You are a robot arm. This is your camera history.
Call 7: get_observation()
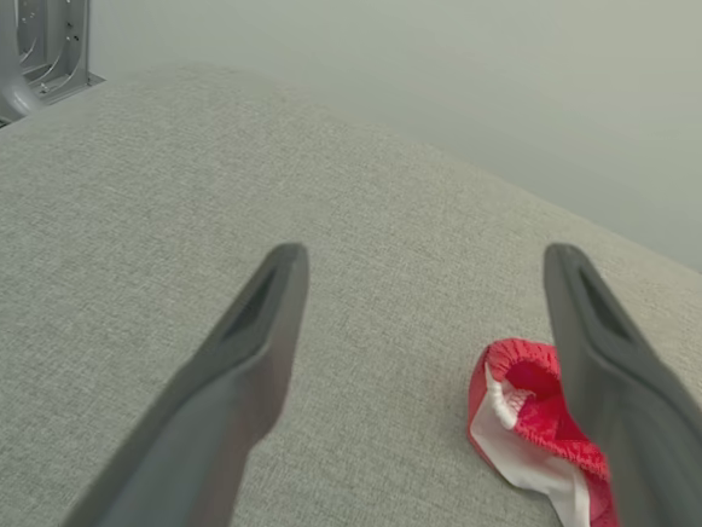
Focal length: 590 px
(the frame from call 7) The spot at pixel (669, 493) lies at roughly 6.4 cm from the camera.
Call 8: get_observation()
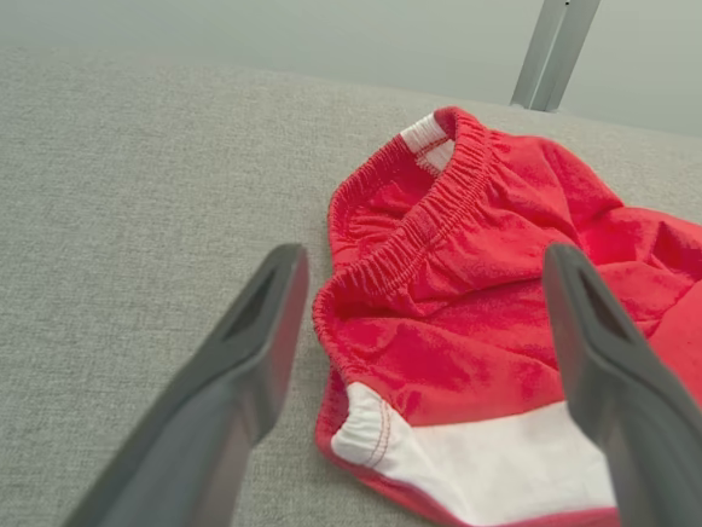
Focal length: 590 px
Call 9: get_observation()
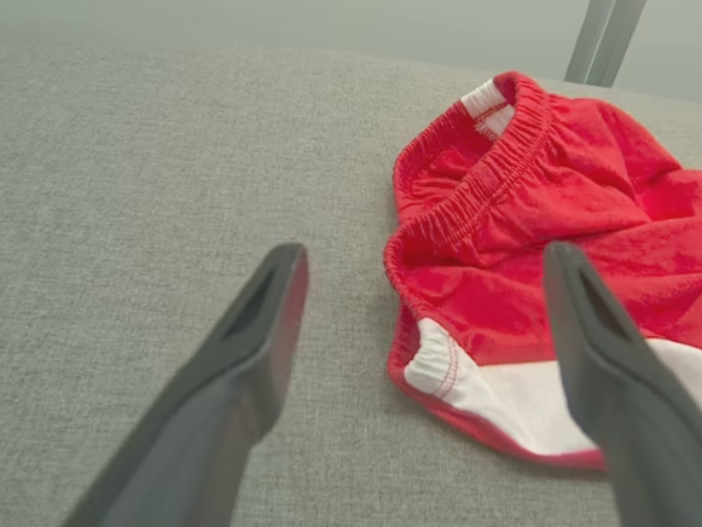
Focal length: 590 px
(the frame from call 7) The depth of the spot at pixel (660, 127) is 67.7 cm.
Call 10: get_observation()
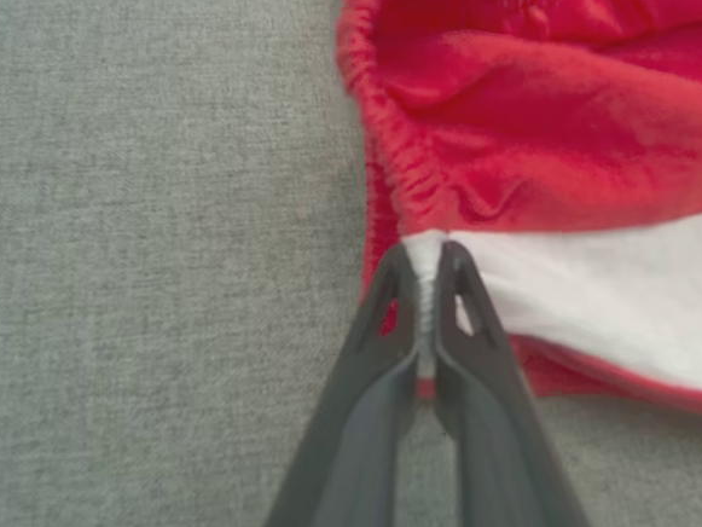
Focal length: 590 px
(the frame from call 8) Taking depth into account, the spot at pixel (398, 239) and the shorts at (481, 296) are 4.5 cm apart.
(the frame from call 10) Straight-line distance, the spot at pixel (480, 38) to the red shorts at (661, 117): 4.4 cm.
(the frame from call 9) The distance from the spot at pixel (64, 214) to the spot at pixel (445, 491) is 20.2 cm.
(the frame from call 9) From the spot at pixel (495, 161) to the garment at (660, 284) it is 8.3 cm.
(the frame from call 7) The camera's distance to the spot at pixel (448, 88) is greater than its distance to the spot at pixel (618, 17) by 11.4 cm.
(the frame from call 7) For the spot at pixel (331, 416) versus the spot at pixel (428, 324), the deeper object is the spot at pixel (428, 324).
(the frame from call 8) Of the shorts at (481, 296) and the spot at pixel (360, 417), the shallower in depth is the spot at pixel (360, 417).
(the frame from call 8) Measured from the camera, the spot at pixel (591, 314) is 8.6 cm away.
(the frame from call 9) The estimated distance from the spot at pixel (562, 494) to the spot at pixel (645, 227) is 11.6 cm.
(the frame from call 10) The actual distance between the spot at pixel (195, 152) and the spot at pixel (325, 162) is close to 3.1 cm.
